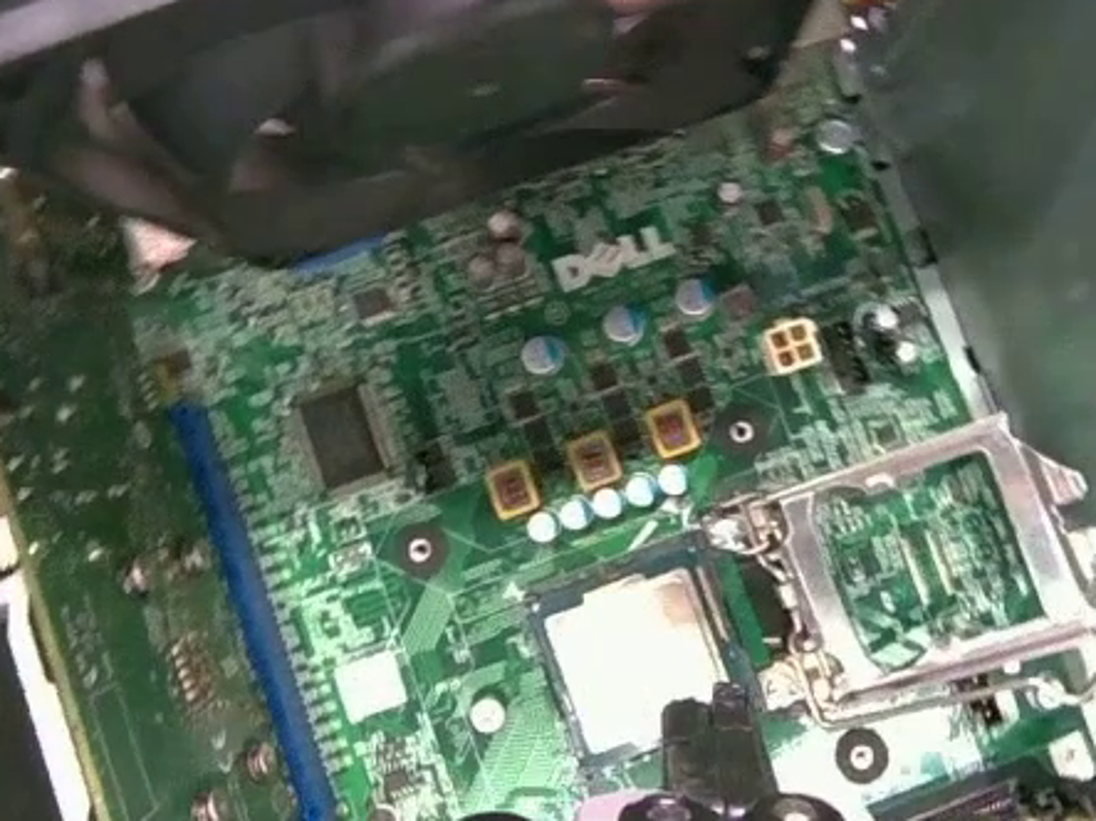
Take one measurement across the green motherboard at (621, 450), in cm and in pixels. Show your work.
True span ≈ 18.2 cm
Edge pixels: (20, 540), (965, 400)
Span in the image = √((965 - 20)² + (540 - 400)²) = 955 px
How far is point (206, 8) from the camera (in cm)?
8.1
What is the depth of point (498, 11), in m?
0.11
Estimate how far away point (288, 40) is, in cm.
11.2
